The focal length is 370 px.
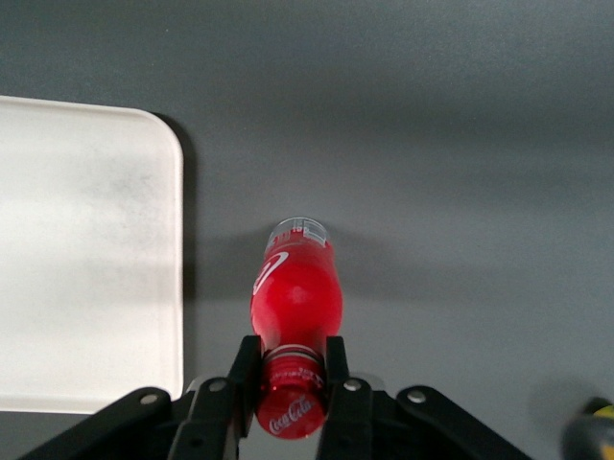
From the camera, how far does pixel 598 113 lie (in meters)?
0.285

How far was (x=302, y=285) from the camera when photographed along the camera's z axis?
18.3 centimetres

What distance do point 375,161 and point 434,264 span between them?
0.333 feet

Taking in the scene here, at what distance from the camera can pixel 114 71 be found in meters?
0.258

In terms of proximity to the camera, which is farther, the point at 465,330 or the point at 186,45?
the point at 465,330

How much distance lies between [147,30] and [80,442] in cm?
25.8

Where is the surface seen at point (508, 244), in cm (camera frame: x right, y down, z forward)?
(16.7, 1.2, 31.0)

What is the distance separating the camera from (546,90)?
0.278 metres

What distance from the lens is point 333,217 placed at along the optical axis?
0.296 metres

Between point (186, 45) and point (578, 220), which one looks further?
point (578, 220)

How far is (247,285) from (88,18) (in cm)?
22.1

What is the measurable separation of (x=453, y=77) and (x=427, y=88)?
21 mm

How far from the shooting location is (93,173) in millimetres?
276

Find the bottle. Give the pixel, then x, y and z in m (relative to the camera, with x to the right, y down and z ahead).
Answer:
(295,297), at (-0.007, 0.032, 0.177)

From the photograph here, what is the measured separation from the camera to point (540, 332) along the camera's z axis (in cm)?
33.6

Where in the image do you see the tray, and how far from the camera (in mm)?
[85, 249], 292 mm

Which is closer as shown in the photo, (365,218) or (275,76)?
(275,76)

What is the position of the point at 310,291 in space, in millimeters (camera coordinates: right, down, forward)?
(-1, 30, 181)

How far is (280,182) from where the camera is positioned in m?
0.286
